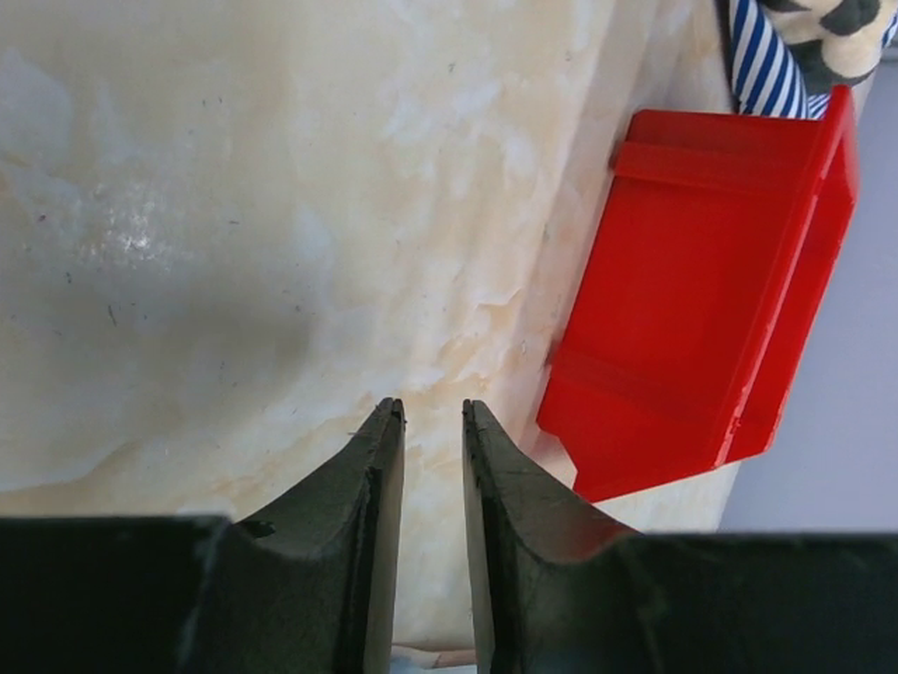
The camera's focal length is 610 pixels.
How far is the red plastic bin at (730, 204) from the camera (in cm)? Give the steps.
Real size ≈ 14.8 cm
Opposite edges: (636, 490), (756, 116)
Size in the image = sqrt((756 - 636)^2 + (490 - 116)^2) = 393 px
Distance = focal length * real size / size in the image = 610 * 14.8 / 393 = 23.0 cm
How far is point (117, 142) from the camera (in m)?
0.110
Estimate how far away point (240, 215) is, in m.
0.133
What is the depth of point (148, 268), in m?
0.121
